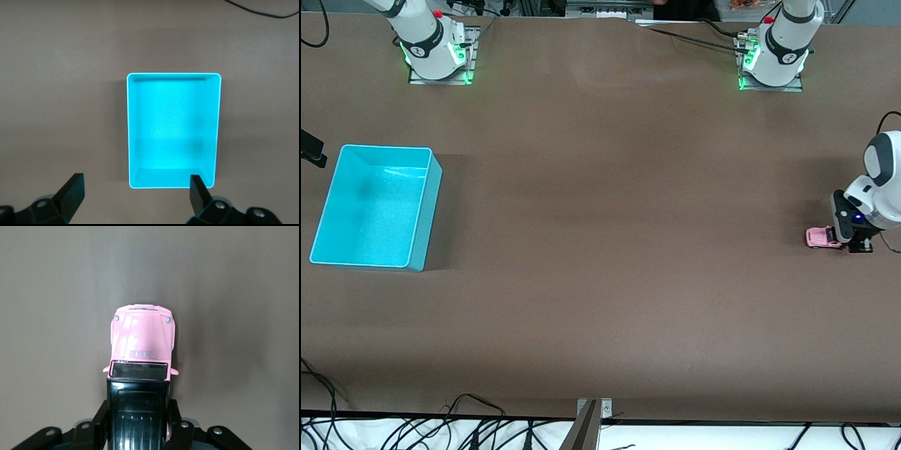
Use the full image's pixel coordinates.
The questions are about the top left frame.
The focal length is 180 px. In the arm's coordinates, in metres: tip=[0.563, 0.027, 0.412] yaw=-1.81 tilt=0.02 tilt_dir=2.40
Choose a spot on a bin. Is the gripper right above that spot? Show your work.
Bin: at (173, 130)
Where the gripper would land: (147, 113)
Offset right in the picture ~ 0.081 m
Offset up in the picture ~ -0.056 m
Picture right, in the arm's axes = (cos(yaw), sin(yaw)) = (cos(-1.81), sin(-1.81)) = (-0.237, -0.972)
Picture up, in the arm's axes = (-sin(yaw), cos(yaw)) = (0.972, -0.237)
Move = offset right * picture right + offset up * picture up = 0.081 * (-0.237, -0.972) + (-0.056) * (0.972, -0.237) = (-0.074, -0.065) m
New position = tip + move = (0.563, 0.027) + (-0.074, -0.065) = (0.489, -0.038) m
Distance to move = sqrt((-0.074)**2 + (-0.065)**2) = 0.098 m
Lined up (within 0.02 m)? 0.098 >= 0.02, so no
